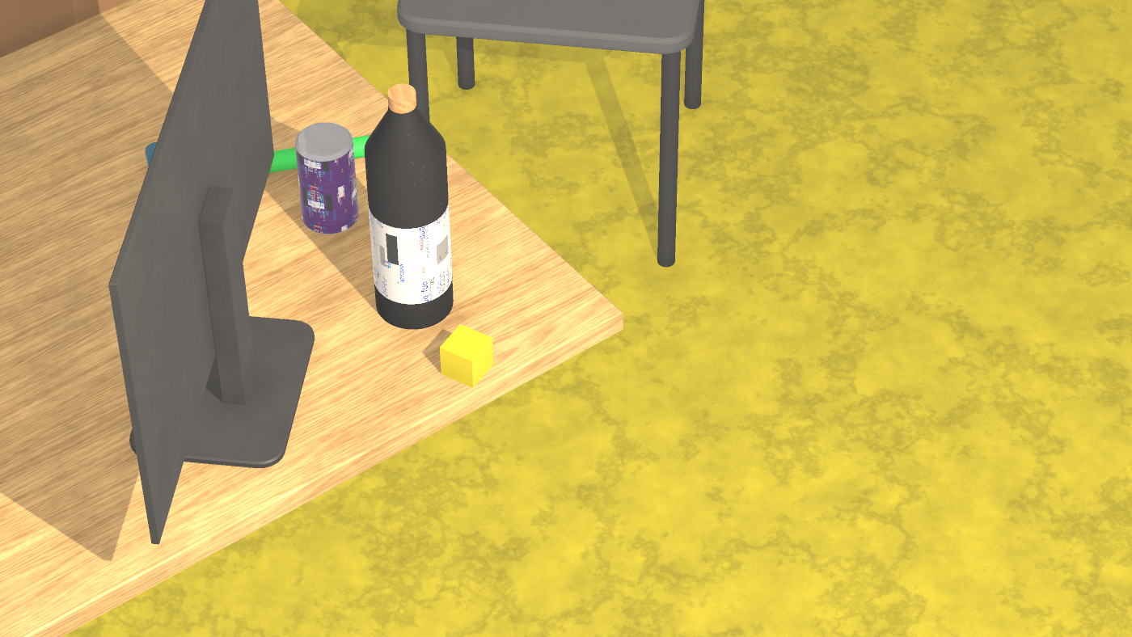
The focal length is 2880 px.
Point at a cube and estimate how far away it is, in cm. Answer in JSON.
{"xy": [466, 356], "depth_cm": 314.9}
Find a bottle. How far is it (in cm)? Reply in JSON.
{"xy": [409, 215], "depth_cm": 311.4}
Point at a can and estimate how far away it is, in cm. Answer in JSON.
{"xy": [327, 178], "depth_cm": 328.2}
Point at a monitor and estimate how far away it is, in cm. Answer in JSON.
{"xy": [194, 279], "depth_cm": 296.3}
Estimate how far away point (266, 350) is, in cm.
320.2
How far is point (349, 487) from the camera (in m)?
4.189
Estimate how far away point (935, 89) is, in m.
4.807
